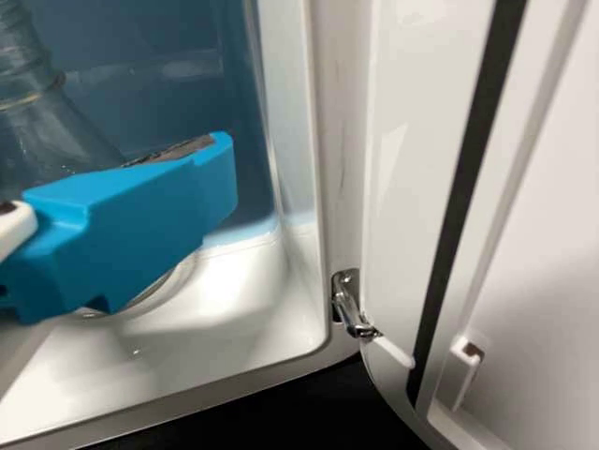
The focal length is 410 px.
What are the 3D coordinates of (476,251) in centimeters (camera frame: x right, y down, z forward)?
(4.4, 0.6, 9.9)

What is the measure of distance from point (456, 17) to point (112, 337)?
20.8 centimetres

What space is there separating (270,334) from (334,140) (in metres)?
0.117

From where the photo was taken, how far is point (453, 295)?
11.5 cm

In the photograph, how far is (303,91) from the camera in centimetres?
11.5

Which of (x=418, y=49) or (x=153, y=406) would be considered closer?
(x=418, y=49)

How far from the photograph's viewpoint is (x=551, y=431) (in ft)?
0.388

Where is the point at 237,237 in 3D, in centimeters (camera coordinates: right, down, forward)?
(-3.7, 0.7, 25.5)

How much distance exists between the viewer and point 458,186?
0.095m

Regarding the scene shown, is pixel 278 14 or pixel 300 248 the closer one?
pixel 278 14

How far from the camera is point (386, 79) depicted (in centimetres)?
9.8

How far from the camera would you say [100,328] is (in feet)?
0.711

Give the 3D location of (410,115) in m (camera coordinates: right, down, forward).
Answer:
(0.027, -0.026, 0.097)

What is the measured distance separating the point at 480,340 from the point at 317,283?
0.226 feet

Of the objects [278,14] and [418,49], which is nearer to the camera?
[418,49]

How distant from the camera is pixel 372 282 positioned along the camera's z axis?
5.90 inches

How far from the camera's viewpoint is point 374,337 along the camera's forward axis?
16.7 cm

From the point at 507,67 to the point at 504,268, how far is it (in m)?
0.051

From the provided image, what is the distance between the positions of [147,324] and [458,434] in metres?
0.154

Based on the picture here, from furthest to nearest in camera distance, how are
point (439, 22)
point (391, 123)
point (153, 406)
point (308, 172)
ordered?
point (153, 406) > point (308, 172) > point (391, 123) > point (439, 22)

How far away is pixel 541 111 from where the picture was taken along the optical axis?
76 millimetres

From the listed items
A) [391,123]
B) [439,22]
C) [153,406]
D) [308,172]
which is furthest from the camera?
[153,406]

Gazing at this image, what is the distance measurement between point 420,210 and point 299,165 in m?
0.053
